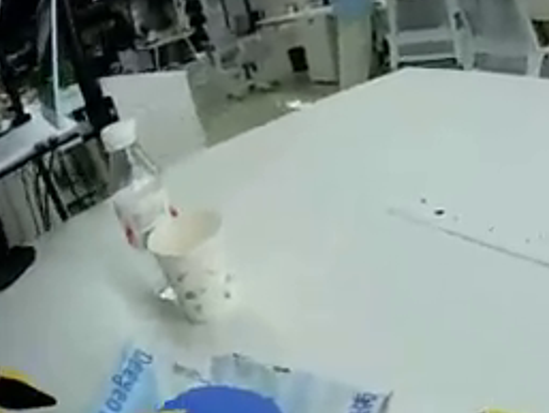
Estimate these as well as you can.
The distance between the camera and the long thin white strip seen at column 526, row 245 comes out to 372 mm.
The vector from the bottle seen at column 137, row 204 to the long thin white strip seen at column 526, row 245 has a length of 360 mm.
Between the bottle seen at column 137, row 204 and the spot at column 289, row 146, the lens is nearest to the bottle seen at column 137, row 204.
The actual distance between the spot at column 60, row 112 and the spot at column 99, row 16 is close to 5273 mm.
